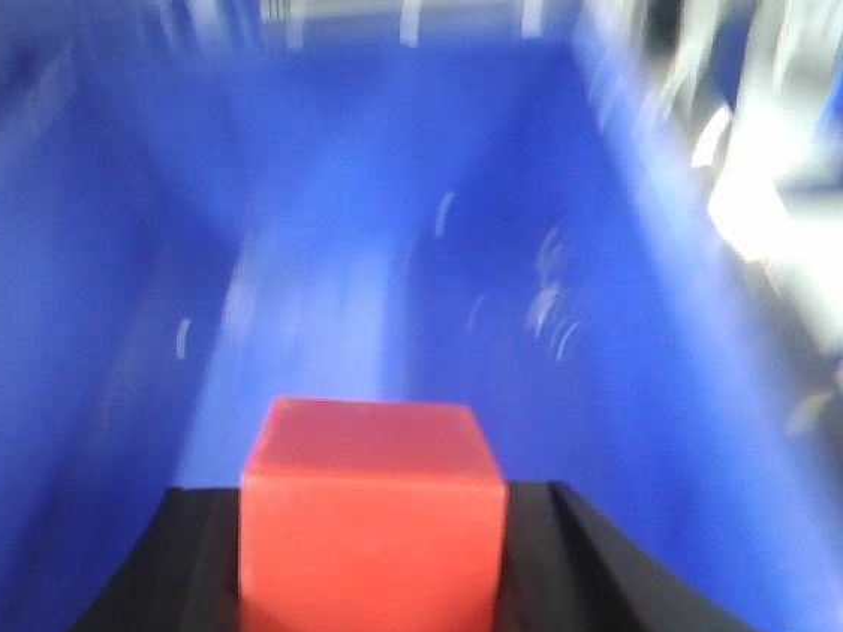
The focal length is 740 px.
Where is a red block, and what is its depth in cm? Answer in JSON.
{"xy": [375, 502], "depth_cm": 9.5}
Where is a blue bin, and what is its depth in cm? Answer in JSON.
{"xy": [140, 247], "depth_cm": 56.1}
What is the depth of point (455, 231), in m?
0.572
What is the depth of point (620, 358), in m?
0.382
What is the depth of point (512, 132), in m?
0.517
